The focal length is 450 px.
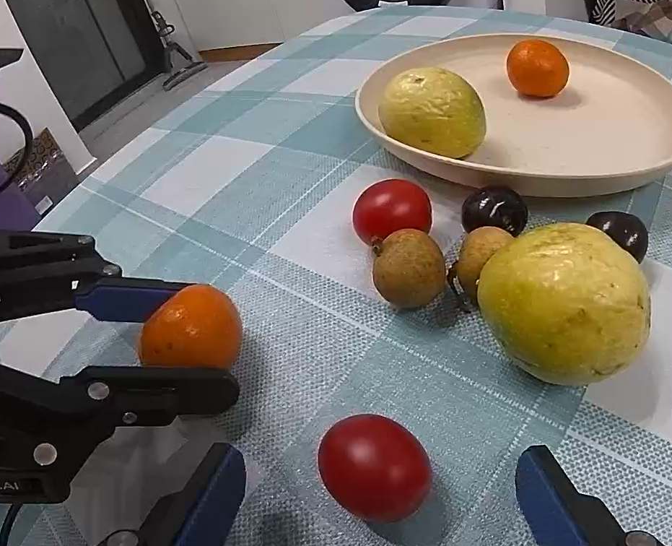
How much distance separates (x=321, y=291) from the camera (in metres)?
0.18

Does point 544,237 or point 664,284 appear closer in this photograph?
point 544,237

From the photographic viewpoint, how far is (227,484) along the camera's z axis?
98mm

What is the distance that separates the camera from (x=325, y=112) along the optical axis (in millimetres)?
305

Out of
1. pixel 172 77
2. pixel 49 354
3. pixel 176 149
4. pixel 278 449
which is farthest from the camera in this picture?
pixel 172 77

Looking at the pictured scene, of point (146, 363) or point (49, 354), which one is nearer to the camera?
point (146, 363)

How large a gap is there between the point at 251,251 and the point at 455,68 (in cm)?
20.3

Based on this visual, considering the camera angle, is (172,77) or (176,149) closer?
(176,149)

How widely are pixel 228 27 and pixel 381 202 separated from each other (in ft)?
7.78

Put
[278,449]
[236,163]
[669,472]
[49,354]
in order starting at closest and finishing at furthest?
[669,472], [278,449], [49,354], [236,163]

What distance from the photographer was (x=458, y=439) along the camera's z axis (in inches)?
4.95

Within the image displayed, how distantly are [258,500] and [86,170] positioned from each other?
1.81 metres

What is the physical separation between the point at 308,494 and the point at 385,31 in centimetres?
45.3

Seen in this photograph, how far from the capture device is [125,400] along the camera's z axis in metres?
0.12

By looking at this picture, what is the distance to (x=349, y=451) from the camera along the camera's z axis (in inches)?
4.12

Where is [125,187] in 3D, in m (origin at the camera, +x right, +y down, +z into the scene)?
(-0.167, -0.072, 0.320)

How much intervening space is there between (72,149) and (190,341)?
68.59 inches

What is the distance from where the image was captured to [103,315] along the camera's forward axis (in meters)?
0.17

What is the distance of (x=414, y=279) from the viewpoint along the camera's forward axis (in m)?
0.15

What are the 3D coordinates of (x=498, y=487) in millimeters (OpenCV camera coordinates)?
(47, 62, 112)

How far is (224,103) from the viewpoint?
380 millimetres

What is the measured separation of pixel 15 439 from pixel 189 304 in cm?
7.7

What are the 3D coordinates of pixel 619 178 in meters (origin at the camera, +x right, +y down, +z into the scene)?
(0.116, -0.044, 0.155)
